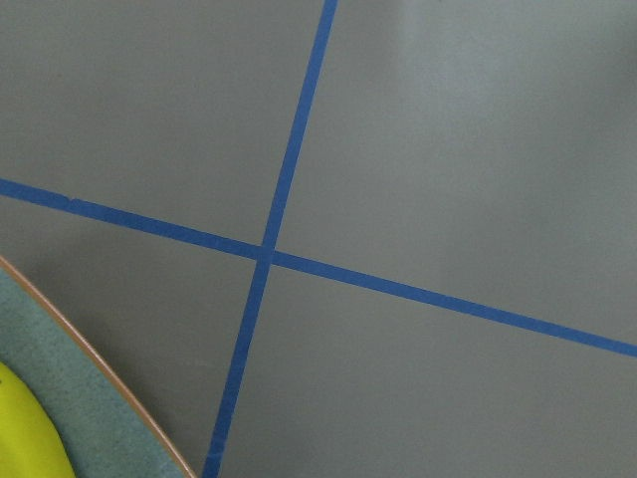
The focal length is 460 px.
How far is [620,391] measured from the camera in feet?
1.30

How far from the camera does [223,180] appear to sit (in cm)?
32.9

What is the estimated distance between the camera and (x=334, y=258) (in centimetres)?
34.4

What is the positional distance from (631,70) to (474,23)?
6.70 inches

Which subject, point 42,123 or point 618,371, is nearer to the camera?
point 42,123

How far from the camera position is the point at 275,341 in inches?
12.86

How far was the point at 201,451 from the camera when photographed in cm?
30.7

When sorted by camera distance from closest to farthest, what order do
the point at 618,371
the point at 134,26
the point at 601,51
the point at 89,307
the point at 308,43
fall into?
the point at 89,307
the point at 134,26
the point at 308,43
the point at 618,371
the point at 601,51

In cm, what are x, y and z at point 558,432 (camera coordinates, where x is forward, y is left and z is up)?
(37.7, -19.6, -15.7)

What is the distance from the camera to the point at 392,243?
357 millimetres

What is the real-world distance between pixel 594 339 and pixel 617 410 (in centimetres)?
6.4

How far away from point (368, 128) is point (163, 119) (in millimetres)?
152

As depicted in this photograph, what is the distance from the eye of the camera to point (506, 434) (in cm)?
36.4

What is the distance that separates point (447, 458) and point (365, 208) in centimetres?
20.0

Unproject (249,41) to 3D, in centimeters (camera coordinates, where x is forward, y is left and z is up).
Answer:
(34.5, 5.2, 14.9)

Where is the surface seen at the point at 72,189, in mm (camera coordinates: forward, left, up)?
(304, 162, 34)

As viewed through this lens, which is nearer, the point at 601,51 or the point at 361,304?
the point at 361,304

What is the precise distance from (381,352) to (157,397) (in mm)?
160

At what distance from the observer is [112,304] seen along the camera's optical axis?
0.994 ft

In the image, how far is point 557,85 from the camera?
1.354 ft

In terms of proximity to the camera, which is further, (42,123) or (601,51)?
(601,51)

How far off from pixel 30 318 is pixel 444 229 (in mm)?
286

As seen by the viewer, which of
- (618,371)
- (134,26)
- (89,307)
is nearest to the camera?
(89,307)
